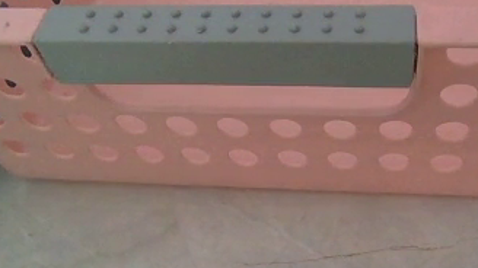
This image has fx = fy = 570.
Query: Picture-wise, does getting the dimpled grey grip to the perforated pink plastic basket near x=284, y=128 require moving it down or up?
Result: Down
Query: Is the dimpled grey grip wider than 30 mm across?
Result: No
